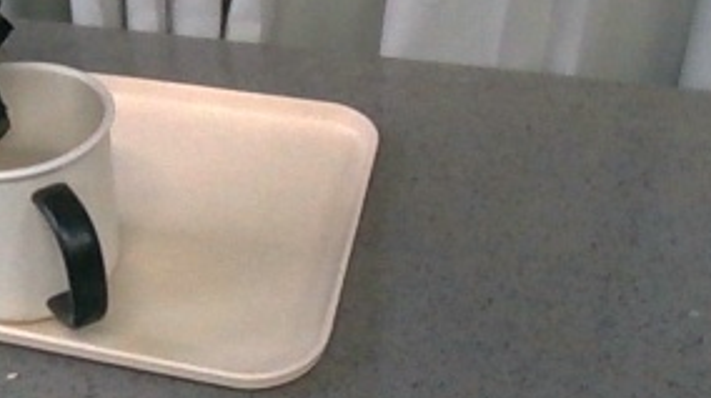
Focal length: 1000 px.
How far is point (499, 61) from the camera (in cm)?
64.5
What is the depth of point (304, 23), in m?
0.68
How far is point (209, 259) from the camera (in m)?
0.49
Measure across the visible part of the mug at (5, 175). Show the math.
Physical size ≈ 12.0 cm
Opposite edges: (1, 66), (11, 321)
Size in the image = √((11 - 1)² + (321 - 66)²) = 255 px
